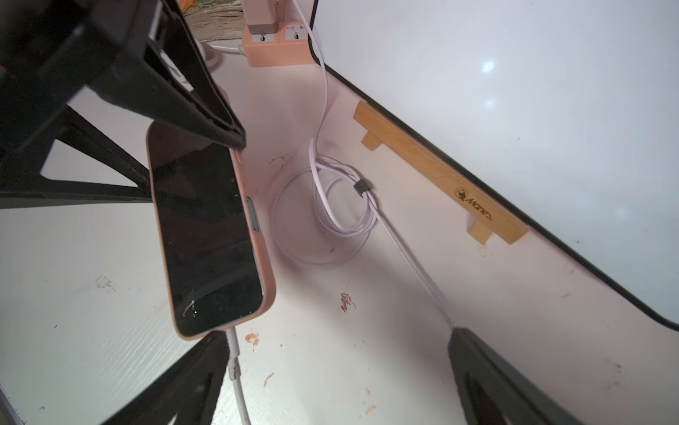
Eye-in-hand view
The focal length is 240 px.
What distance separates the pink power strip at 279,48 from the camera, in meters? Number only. 0.352
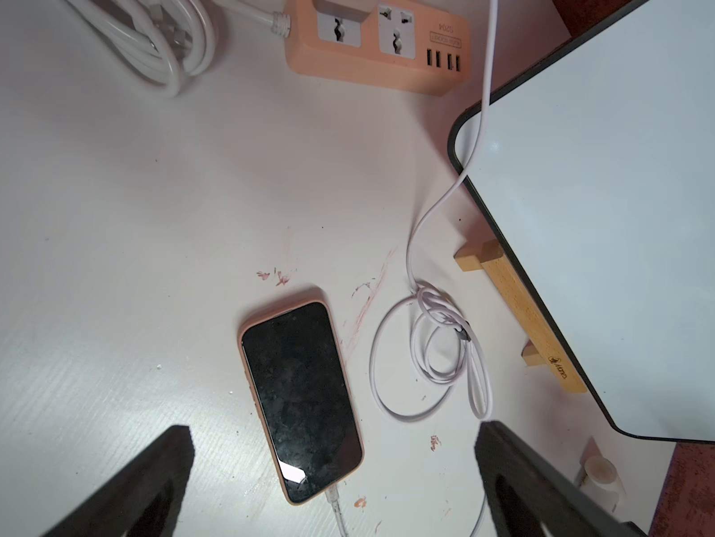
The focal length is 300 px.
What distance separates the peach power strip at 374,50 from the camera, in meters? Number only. 0.226
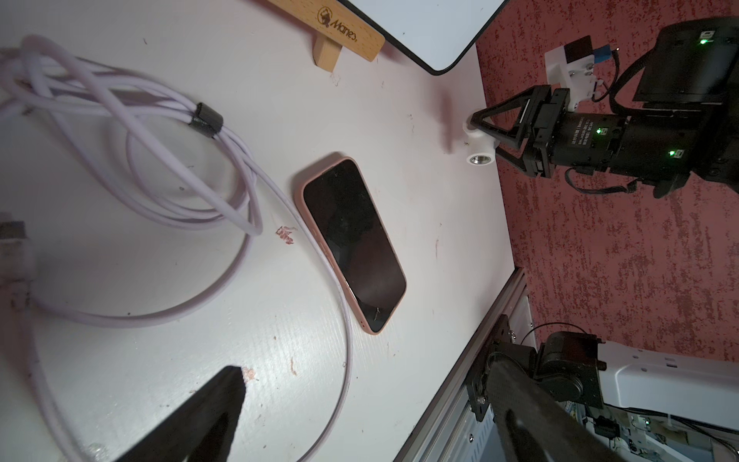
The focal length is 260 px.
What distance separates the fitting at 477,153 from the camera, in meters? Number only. 0.389
